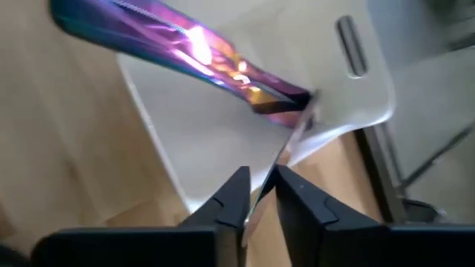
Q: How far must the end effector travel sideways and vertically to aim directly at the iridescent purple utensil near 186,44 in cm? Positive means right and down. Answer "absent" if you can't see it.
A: -3.9, -5.5
